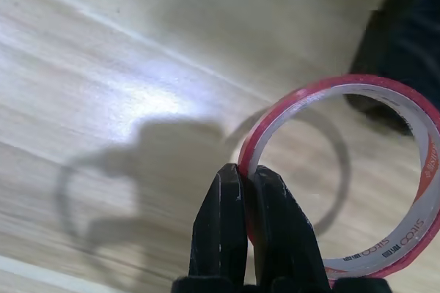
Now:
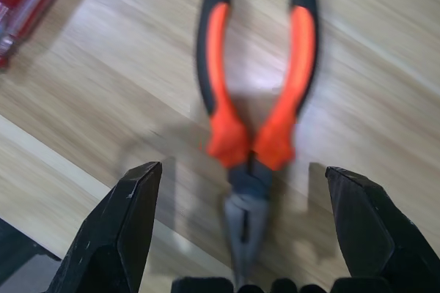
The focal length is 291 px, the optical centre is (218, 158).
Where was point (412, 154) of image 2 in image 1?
[53, 66]
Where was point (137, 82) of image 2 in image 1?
out of view
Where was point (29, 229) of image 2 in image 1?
out of view
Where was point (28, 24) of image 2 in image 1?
out of view
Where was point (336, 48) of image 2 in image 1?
out of view
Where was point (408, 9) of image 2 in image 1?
out of view
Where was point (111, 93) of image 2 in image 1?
out of view
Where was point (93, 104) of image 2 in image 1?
out of view
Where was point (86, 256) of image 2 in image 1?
on the gripper
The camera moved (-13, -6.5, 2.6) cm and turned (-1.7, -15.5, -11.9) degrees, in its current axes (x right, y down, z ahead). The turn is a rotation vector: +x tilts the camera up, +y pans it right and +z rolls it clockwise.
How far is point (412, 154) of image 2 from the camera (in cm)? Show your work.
In image 1: (53, 66)
Lens distortion: small
With the camera's turn undone = (53, 66) rotated by (1.7, 15.5, 11.9) degrees = (164, 44)
Disparity in x = 164 - 412 = -248 px
Pixels from centre = 164 - 218 = -54 px
Depth = (focal length · move right - pixels from centre · move ahead) / disparity = (291 · (-13) - (-54) · 2.6) / (-248) = (-3783 - (-140.4)) / (-248) = -3642.6 / (-248) = 14.7 cm
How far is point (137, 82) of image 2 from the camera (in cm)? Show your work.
In image 1: out of view, so can't triangulate
Depth by eye ≈ 15.4 cm
